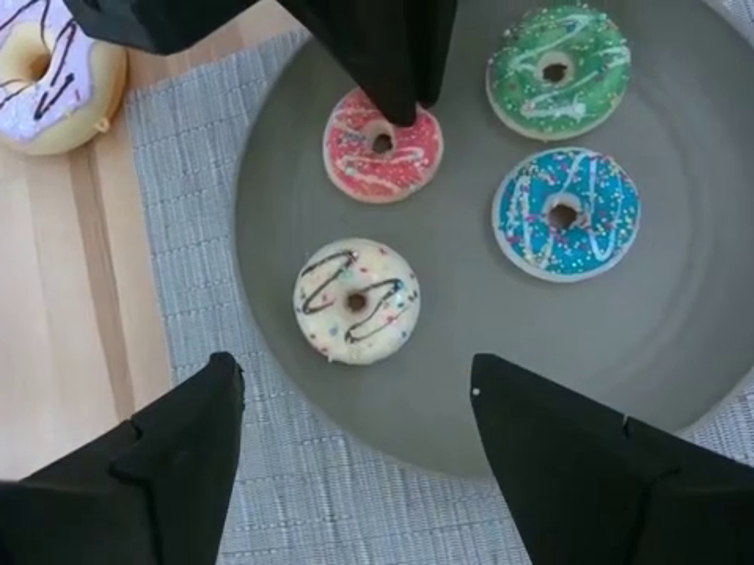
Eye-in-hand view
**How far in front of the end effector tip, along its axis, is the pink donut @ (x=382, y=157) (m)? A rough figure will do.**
Still 0.11 m.

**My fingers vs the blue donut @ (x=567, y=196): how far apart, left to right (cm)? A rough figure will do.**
8 cm right.

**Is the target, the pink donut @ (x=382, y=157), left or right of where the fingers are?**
Right!

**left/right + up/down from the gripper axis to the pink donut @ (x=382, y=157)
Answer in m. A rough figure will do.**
Move 0.02 m right and 0.03 m up.

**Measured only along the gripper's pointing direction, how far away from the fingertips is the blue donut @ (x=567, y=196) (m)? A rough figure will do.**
That'd be 0.09 m.

